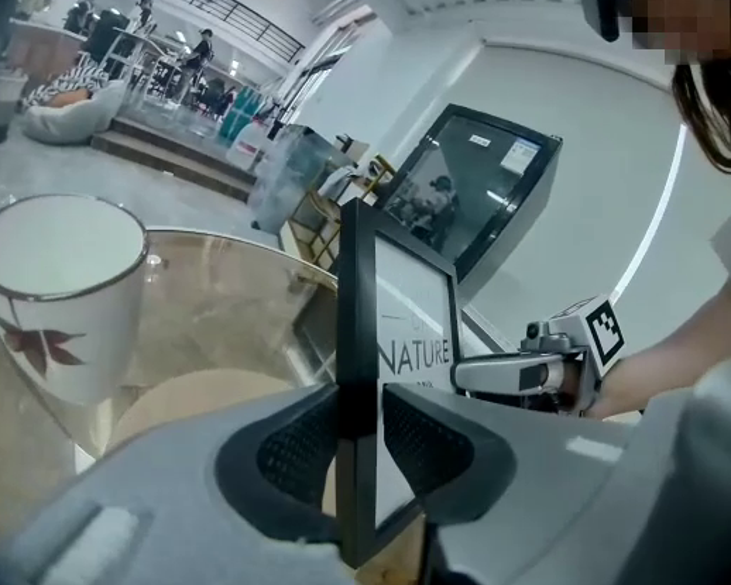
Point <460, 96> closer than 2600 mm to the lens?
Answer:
yep
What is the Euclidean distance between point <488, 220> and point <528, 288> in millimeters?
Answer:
718
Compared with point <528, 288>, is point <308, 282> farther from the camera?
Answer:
nope
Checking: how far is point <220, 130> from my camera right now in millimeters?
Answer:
2415
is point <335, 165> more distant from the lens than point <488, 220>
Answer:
yep
